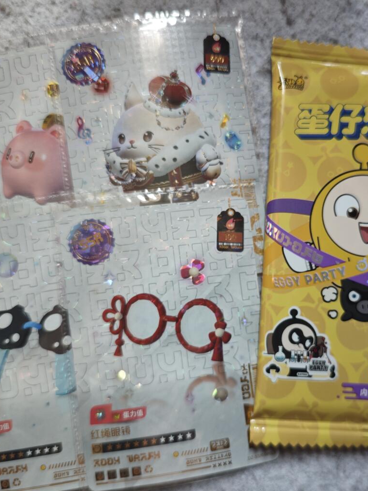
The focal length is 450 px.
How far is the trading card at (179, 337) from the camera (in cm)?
14.6
